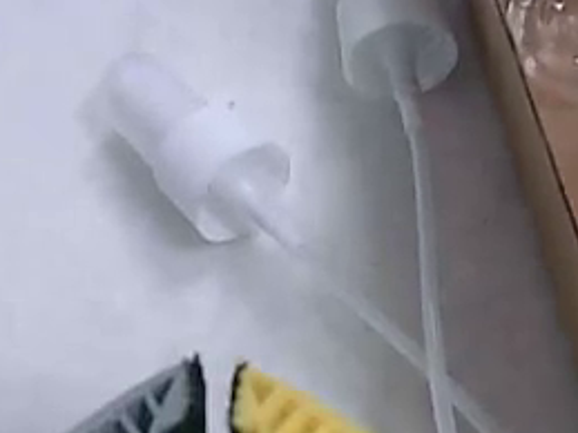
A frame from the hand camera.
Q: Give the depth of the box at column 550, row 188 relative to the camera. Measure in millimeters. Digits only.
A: 156
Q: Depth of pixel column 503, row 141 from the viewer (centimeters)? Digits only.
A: 20.4
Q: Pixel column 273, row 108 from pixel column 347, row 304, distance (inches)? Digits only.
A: 2.0
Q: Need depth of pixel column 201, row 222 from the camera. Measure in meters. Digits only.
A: 0.199
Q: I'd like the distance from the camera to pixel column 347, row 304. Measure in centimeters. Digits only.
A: 19.5
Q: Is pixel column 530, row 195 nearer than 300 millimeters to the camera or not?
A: Yes.
